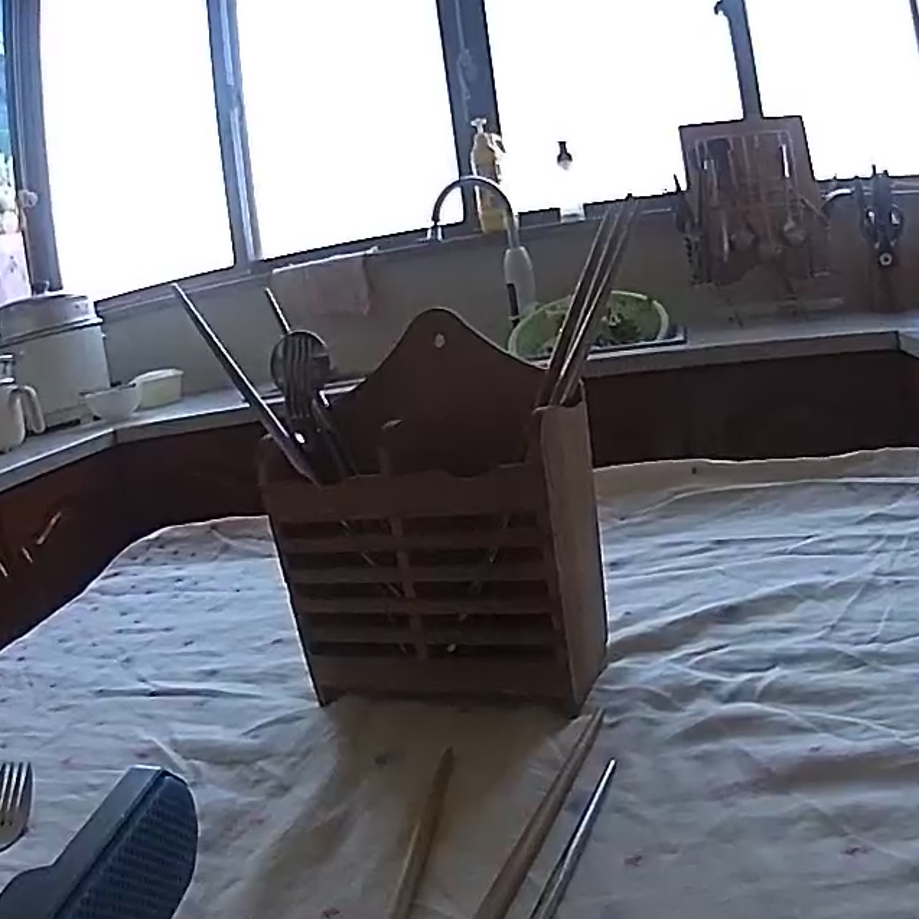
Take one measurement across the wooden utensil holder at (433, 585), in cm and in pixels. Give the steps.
True size ≈ 15.6 cm
Opposite edges: (289, 593), (600, 555)
Size in pixels = √((600 - 289)² + (593 - 555)²) = 313 px
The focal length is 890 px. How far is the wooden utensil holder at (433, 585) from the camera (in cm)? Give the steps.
Depth = focal length × true size / size in pixels = 890 × 15.6 / 313 = 44.4 cm
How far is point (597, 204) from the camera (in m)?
1.992
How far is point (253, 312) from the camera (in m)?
2.039
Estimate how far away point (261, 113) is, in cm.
211.1
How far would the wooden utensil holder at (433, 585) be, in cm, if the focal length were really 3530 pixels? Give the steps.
Depth = focal length × true size / size in pixels = 3530 × 15.6 / 313 = 175.9 cm
